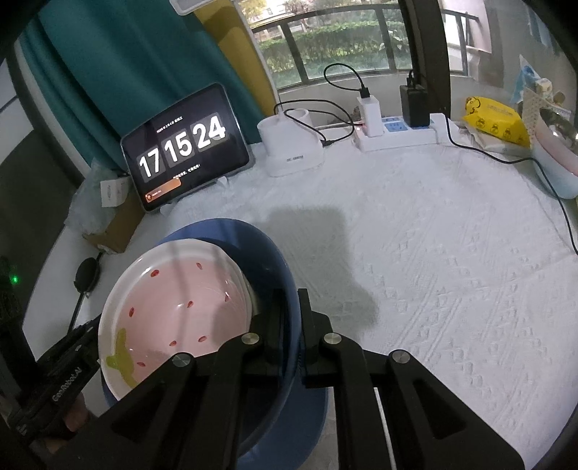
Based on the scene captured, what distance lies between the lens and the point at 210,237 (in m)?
0.159

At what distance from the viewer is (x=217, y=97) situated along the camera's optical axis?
0.330 meters

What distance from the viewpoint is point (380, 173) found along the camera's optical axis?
282 mm

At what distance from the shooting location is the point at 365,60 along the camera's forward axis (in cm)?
130.4

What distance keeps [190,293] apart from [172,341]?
0.044 meters

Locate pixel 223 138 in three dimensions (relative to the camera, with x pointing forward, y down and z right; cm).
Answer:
(35.7, -17.2, -11.0)

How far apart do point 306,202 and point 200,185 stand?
0.700 feet

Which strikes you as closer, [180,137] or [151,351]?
[151,351]

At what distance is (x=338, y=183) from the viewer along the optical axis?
11.60 inches

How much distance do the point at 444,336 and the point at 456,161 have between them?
0.839 ft

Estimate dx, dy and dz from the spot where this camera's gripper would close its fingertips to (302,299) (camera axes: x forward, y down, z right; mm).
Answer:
(-25, -6, 7)

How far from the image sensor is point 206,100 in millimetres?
331

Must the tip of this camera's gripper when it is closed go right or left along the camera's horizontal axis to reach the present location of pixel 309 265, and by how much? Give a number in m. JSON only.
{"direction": "right", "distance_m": 0.024}

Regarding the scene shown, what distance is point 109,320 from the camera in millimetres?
118

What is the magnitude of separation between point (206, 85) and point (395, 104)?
170.2cm

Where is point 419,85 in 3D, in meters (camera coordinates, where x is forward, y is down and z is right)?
(0.243, -0.237, 0.211)

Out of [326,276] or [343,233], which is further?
[343,233]

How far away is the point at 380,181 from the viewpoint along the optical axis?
0.896 feet

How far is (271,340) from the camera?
78 mm

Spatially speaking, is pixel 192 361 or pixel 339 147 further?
pixel 339 147

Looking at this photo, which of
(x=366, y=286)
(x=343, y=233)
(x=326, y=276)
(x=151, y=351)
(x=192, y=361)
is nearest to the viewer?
(x=192, y=361)

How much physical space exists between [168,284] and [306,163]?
10.63 inches

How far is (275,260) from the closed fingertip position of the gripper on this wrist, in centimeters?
2.8

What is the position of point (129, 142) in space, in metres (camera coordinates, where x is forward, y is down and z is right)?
(0.343, -0.190, -0.321)

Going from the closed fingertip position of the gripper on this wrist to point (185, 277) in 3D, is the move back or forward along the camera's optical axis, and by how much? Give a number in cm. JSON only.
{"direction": "forward", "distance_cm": 2.5}

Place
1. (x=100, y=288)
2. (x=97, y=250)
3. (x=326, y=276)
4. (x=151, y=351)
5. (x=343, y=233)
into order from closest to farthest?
(x=151, y=351), (x=326, y=276), (x=343, y=233), (x=100, y=288), (x=97, y=250)

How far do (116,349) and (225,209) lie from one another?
0.848 ft
